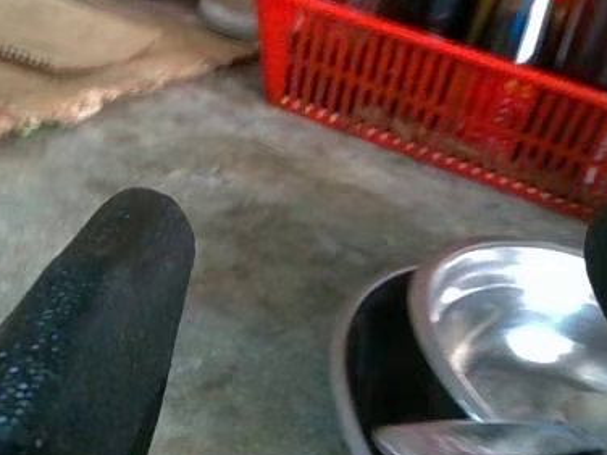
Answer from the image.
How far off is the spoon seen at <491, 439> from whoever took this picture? Maybe 13.5 centimeters.
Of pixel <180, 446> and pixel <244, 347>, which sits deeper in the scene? Pixel <244, 347> is the more distant one.
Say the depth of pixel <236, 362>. 21.6 centimeters or so.
